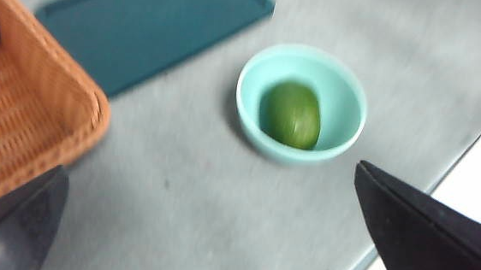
**what's the forward distance to the brown wicker basket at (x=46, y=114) from the fingertips along the approach axis**
Still 240 millimeters.

**Sideways move to line up with the brown wicker basket, please.**
Approximately 164 millimeters to the left.

